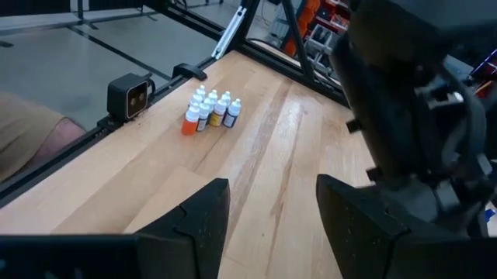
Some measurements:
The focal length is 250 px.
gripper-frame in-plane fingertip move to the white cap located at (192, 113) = left: 0.09 m, down: 0.03 m
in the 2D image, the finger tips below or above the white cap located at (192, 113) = below
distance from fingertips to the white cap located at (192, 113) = 0.25 m
